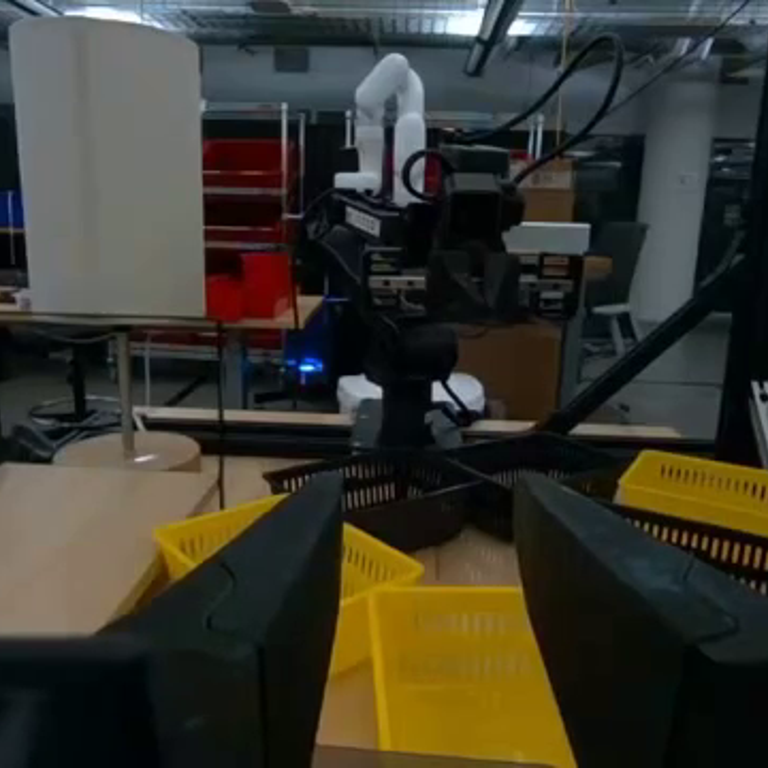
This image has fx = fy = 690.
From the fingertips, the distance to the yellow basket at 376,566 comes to 13.4 inches.
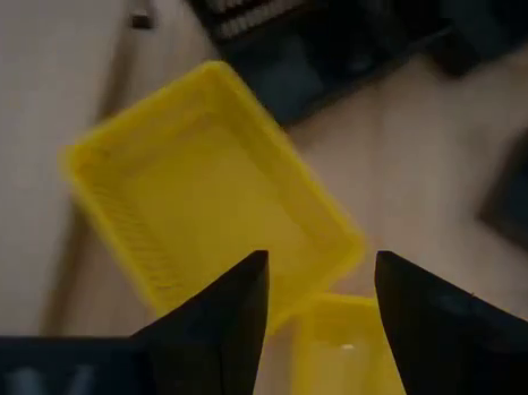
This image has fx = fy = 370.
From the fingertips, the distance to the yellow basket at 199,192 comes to 7.0 inches.
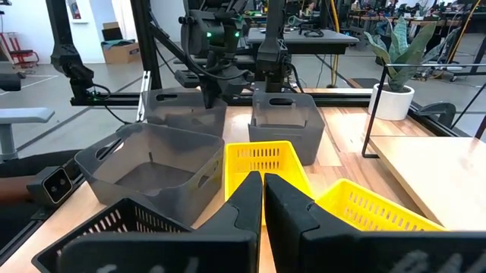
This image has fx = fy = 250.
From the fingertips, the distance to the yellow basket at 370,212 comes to 10.7 inches.
